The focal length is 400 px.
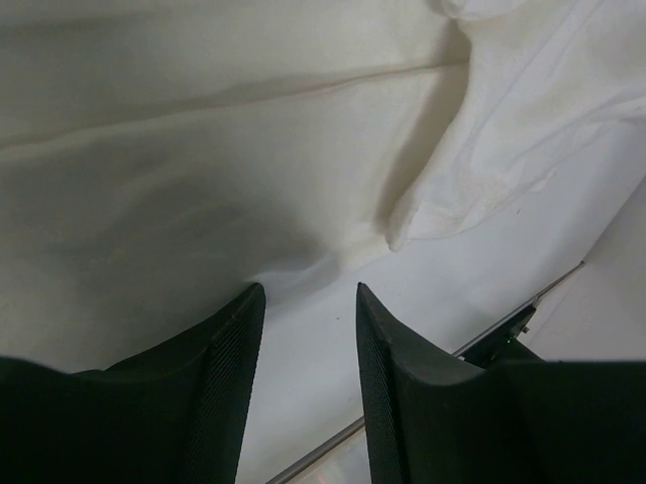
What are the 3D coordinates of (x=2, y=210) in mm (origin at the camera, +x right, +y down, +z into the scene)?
(-64, -7, 78)

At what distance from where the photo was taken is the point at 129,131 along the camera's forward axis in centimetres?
8.4

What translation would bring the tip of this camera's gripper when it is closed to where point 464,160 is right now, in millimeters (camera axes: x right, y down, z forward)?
(64, -51, 11)

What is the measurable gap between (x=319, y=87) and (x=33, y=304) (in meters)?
0.090

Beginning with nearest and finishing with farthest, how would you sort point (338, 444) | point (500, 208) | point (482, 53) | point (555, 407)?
point (555, 407)
point (482, 53)
point (500, 208)
point (338, 444)

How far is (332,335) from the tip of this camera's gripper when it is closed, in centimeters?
6.8

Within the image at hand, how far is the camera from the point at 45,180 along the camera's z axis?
0.261 ft

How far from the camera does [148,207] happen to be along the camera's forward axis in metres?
0.097

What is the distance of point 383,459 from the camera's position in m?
0.076

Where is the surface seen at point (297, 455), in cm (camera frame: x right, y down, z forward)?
(-1.9, 15.6, 29.4)

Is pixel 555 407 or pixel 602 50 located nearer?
pixel 555 407

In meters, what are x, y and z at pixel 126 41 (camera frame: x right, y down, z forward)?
(-0.037, -0.039, 0.075)

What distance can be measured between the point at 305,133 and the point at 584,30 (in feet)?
0.463

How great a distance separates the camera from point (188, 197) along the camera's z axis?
10.3cm

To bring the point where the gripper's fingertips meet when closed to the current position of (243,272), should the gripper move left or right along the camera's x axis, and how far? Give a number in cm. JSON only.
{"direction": "left", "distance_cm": 2.1}

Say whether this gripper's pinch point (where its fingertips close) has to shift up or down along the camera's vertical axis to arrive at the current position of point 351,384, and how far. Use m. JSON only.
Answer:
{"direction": "down", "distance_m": 0.081}

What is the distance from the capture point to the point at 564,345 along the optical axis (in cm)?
75.1

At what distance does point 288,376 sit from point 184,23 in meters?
0.170

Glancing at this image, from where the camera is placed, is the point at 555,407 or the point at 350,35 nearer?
the point at 555,407

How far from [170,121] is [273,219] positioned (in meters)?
0.047

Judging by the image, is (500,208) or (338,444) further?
(338,444)

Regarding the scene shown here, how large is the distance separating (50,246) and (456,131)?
12.8cm

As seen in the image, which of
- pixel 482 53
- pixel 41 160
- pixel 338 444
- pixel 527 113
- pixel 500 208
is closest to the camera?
pixel 41 160

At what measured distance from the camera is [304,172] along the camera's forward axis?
0.123 meters

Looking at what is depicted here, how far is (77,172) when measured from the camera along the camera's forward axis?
8.3 cm

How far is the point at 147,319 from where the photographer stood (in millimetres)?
119
